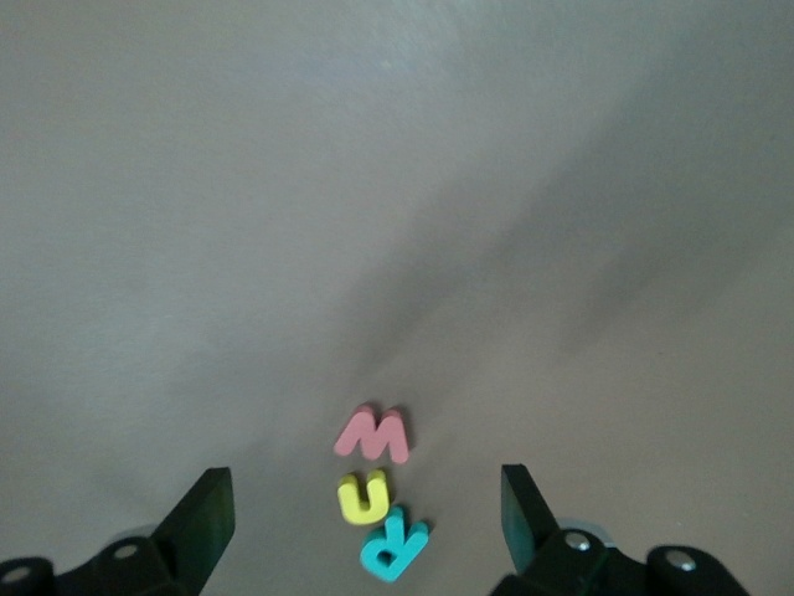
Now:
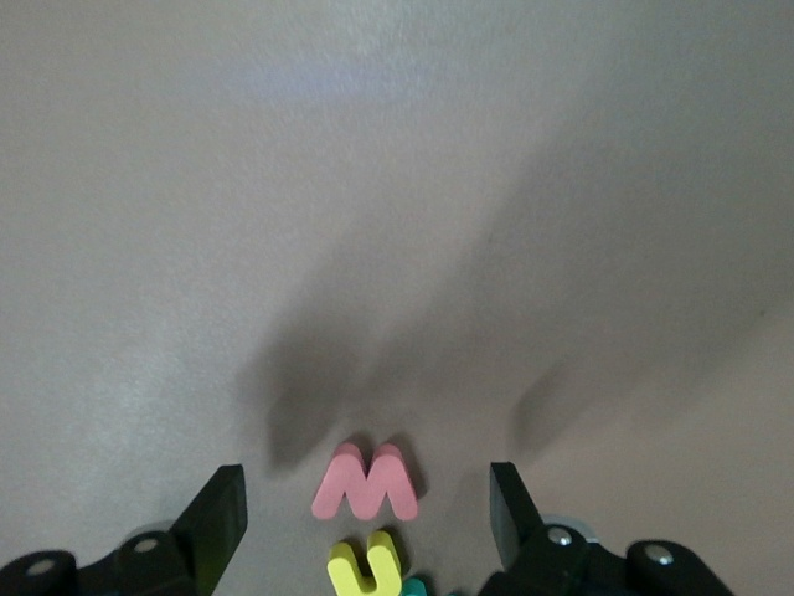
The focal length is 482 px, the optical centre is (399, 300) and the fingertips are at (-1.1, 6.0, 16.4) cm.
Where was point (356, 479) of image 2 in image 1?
[369, 430]
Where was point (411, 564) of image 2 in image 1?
[396, 495]
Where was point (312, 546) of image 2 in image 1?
[329, 474]
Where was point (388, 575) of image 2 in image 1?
[380, 501]
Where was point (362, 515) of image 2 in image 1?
[369, 456]
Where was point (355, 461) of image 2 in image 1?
[370, 417]
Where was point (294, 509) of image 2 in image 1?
[320, 447]
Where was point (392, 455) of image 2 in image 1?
[397, 416]
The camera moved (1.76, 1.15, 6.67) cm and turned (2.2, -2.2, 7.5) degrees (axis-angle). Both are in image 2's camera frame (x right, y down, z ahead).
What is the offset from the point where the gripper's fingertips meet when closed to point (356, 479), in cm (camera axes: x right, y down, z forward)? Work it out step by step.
Match in image 1: (369, 430)
Lens distortion: small
Corrected for the turn = (369, 430) rotated by (-2.2, 2.2, -7.5) degrees = (406, 452)
Shift in x = 406 - 356 = 50 px
Pixels from centre = 406 - 399 = 7 px
Depth = (focal length · move right - pixels from centre · move ahead) / shift = (482 · 1.76 - 7 · 6.67) / 50 = (848.32 - 46.69) / 50 = 801.63 / 50 = 16.0 cm
Right of the camera = (x - centre x) · depth / focal length = (356 - 399) · 16.0 / 482 = -1.4 cm
Down from the camera = (y - centre y) · depth / focal length = (479 - 300) · 16.0 / 482 = 5.9 cm
Offset = (right, down, depth) - fingertips = (-1.4, 5.9, 16.0) - (-1.1, 6.0, 16.4) = (-0.3, -0.1, -0.4) cm
If I closed now, would that point be between the fingertips? yes
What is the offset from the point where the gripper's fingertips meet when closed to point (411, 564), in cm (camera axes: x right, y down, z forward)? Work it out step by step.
Match in image 1: (396, 495)
Lens distortion: small
Corrected for the turn = (396, 495) rotated by (-2.2, 2.2, -7.5) degrees = (442, 515)
Shift in y = 515 - 564 = -49 px
Pixels from centre = 515 - 300 = 215 px
Depth = (focal length · move down - pixels from centre · move ahead) / shift = (482 · 1.15 - 215 · 6.67) / (-49) = (554.3 - 1434.05) / (-49) = -879.75 / (-49) = 18.0 cm
Right of the camera = (x - centre x) · depth / focal length = (411 - 399) · 18.0 / 482 = 0.4 cm
Down from the camera = (y - centre y) · depth / focal length = (564 - 300) · 18.0 / 482 = 9.9 cm
Offset = (right, down, depth) - fingertips = (0.4, 9.9, 18.0) - (-1.1, 6.0, 16.4) = (1.5, 3.9, 1.6) cm
If I closed now, would that point be between the fingertips? no
